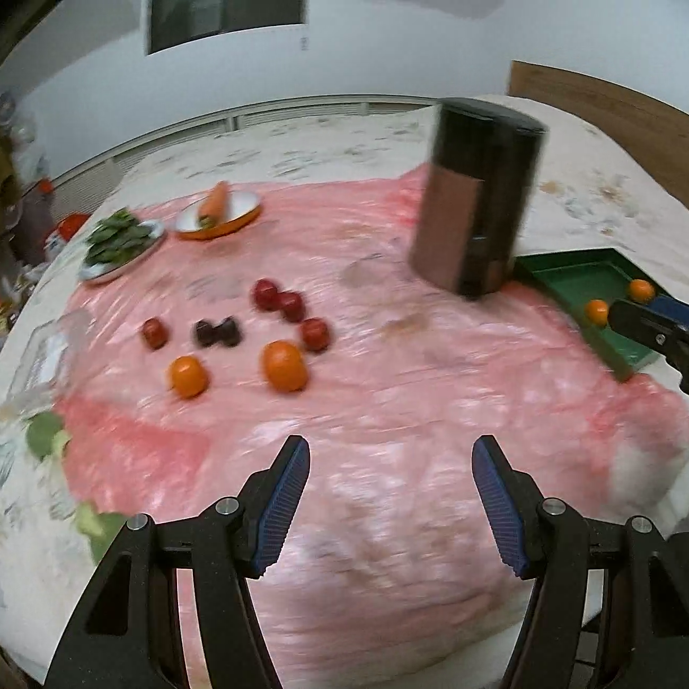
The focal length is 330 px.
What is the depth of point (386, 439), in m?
0.240
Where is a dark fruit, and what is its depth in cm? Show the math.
Position in the image: (314, 328)
Opposite edges: (311, 318), (320, 351)
Span in the image = sqrt((320 - 311)^2 + (351 - 318)^2) = 34 px
Physical span: about 3.3 cm
Depth = focal length * physical span / span in the image = 330 * 3.3 / 34 = 32.0 cm
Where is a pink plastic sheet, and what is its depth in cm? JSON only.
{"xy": [390, 558], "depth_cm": 18.1}
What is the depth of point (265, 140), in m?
0.898
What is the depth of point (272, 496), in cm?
7.9
